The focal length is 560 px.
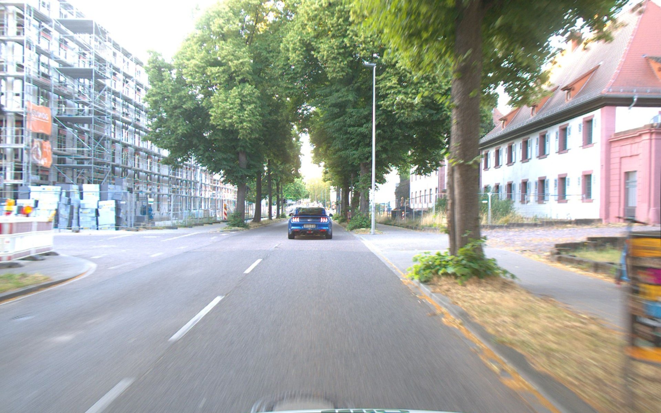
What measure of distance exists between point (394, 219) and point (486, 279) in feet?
139

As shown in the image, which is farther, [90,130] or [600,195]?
[90,130]

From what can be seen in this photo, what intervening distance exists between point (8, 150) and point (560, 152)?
115ft

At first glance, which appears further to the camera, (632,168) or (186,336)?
(632,168)

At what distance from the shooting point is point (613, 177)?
1151 inches

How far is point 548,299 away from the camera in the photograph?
8437mm

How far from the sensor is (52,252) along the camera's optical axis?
55.1 feet

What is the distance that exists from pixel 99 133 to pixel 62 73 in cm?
539

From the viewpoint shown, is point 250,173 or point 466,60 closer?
point 466,60

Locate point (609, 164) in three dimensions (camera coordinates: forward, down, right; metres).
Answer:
(29.45, -1.94, 14.49)

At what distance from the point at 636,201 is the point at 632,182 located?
95 cm

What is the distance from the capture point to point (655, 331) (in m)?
3.85

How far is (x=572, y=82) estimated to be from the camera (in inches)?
1363

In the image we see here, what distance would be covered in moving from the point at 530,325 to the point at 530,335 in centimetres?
49

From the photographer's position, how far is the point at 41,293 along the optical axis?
957cm

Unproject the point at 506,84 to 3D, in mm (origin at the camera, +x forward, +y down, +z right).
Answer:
(15940, -3238, 4881)

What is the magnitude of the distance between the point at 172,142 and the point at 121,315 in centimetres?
3113

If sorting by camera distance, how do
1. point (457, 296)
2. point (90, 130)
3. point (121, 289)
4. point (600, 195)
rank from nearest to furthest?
point (457, 296) < point (121, 289) < point (600, 195) < point (90, 130)

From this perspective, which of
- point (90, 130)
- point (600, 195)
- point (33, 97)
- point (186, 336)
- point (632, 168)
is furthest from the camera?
point (90, 130)

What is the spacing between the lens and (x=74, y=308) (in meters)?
8.11

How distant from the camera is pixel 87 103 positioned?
136 ft

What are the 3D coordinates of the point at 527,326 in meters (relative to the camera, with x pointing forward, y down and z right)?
(6.51, 1.37, 2.25)

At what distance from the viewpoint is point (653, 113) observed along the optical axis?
29.5 m
